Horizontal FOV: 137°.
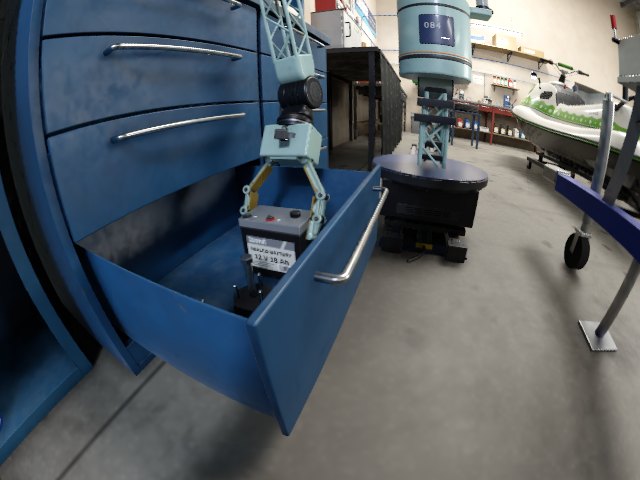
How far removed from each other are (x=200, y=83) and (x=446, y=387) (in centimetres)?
83.3

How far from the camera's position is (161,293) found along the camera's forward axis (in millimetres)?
265

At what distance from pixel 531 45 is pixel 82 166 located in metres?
7.748

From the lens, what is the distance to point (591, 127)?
124.9 cm

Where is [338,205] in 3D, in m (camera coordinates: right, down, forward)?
(0.053, -0.099, 0.765)

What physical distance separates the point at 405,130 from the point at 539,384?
650.5 centimetres

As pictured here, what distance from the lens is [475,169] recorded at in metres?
0.971

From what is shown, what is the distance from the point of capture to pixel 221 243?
0.778m

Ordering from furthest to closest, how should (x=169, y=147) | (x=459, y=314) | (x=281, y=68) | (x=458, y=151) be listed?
(x=458, y=151) > (x=459, y=314) > (x=281, y=68) > (x=169, y=147)

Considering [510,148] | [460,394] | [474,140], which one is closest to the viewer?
[460,394]

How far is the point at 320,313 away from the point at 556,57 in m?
7.868

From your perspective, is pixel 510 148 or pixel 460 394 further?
pixel 510 148

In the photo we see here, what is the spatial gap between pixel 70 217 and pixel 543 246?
59.28 inches

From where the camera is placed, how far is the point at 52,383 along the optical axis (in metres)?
0.325

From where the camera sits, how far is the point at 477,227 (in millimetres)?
1070

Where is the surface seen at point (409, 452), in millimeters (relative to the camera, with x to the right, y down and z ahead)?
(147, 349, 325)

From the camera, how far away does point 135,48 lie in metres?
0.291

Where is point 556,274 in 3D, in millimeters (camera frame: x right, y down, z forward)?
(873, 127, 711)

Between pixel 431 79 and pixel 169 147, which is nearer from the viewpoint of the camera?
pixel 169 147

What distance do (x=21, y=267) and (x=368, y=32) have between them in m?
5.981

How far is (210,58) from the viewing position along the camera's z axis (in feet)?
1.630

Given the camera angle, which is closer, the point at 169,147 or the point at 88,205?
the point at 88,205

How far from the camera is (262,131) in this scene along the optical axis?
809mm
